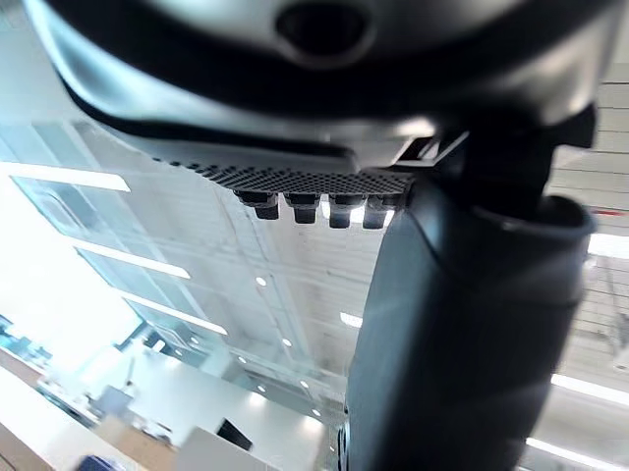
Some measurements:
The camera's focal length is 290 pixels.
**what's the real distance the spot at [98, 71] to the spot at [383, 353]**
Just about 6.7 cm.

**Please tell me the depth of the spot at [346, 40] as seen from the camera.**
The depth is 3.9 cm.

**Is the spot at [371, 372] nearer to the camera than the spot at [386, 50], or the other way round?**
The spot at [386, 50], by the look of it.

